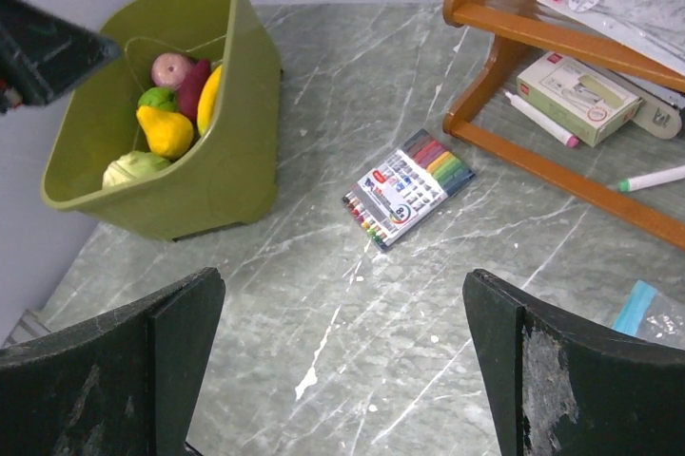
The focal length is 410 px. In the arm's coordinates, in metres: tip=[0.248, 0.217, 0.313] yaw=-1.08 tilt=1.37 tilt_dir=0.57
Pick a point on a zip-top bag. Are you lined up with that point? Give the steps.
Zip-top bag: at (684, 324)
Going straight down, the gripper lands at: (466, 383)
Error right in the image ≈ 0.191 m
Error up in the image ≈ 0.040 m
Image right, in the arm's axes = (cos(yaw), sin(yaw)) = (cos(-1.08), sin(-1.08)) = (0.471, -0.882)
Image up, in the arm's axes = (-sin(yaw), cos(yaw)) = (0.882, 0.471)
Move = error right × image right + error up × image up = 0.191 × (0.471, -0.882) + 0.040 × (0.882, 0.471) = (0.125, -0.150) m
Target = tip + move = (0.248, 0.217) + (0.125, -0.150) = (0.373, 0.067) m
Distance to move = √(0.125² + (-0.150)²) = 0.195 m
Lined up (within 0.02 m)? 0.195 ≥ 0.02, so no
